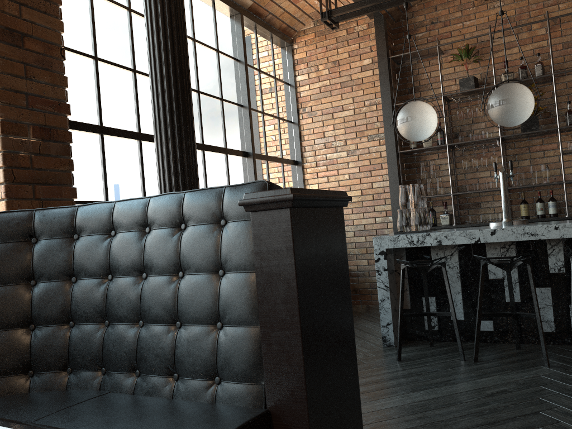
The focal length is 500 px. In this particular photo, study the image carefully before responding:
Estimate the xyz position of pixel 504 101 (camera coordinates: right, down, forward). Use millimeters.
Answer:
(1657, -855, 3762)

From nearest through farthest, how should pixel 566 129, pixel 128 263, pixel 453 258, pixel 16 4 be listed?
1. pixel 128 263
2. pixel 16 4
3. pixel 453 258
4. pixel 566 129

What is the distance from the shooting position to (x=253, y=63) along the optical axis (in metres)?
5.75

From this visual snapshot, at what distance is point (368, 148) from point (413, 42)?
57.5 inches

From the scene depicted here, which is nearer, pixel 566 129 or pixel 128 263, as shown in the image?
pixel 128 263

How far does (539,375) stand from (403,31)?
462cm

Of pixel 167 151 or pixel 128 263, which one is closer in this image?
pixel 128 263

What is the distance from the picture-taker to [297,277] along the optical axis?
1.46 metres

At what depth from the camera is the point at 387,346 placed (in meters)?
4.02

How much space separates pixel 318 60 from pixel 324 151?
46.0 inches

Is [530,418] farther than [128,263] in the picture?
Yes

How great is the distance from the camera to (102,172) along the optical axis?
143 inches

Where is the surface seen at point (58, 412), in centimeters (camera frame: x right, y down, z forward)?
(-73, 64, 159)

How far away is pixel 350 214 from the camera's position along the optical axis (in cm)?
623

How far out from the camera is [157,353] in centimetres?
173

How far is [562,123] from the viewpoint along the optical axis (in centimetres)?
547

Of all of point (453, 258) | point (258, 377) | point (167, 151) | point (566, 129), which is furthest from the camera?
point (566, 129)

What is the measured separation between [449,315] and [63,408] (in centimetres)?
280

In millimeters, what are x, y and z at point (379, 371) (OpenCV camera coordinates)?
(643, 1077, 3405)

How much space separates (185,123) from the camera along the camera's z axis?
2.42 meters

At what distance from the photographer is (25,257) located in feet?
6.56

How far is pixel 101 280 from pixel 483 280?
2675 mm

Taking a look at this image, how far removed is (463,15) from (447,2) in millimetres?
277
